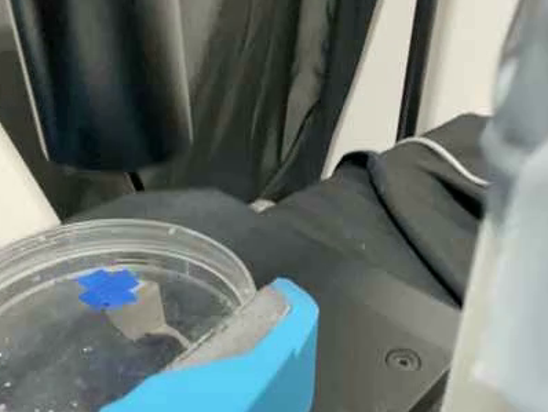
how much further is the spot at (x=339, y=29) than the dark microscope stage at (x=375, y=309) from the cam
About 102.0cm further away.
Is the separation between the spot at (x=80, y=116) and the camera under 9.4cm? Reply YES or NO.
NO.
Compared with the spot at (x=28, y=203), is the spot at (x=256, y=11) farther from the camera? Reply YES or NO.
YES.
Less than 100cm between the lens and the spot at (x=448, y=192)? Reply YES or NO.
YES.
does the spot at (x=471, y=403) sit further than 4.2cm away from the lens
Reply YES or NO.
YES.
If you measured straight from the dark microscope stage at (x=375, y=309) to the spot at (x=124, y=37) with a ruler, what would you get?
Roughly 14.2cm.
